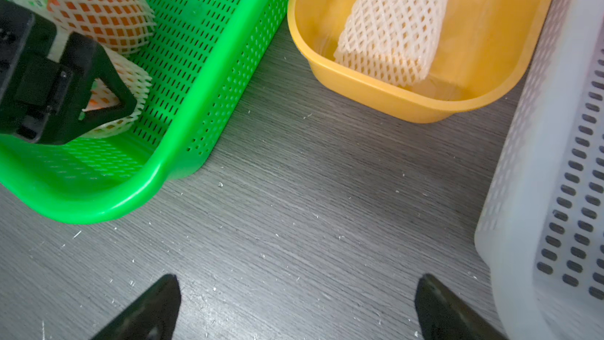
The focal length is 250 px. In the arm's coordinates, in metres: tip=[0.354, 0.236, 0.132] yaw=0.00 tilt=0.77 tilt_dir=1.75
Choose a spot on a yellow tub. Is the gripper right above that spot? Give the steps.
Yellow tub: at (400, 106)
Where the gripper would land: (326, 252)
Offset right in the image ≈ 0.058 m
Offset up in the image ≈ 0.096 m
Image right, in the arm's axes = (cos(yaw), sin(yaw)) = (cos(0.00), sin(0.00)) = (1.000, 0.000)
Image up, in the arm's axes = (-sin(yaw), cos(yaw)) = (0.000, 1.000)
Move = offset right × image right + offset up × image up = 0.058 × (1.000, 0.000) + 0.096 × (0.000, 1.000) = (0.058, 0.096) m
New position = tip + move = (0.354, 0.236) + (0.058, 0.096) = (0.412, 0.332) m
Length of the move = √(0.058² + 0.096²) = 0.112 m
Lined up (within 0.02 m)? 0.112 ≥ 0.02, so no
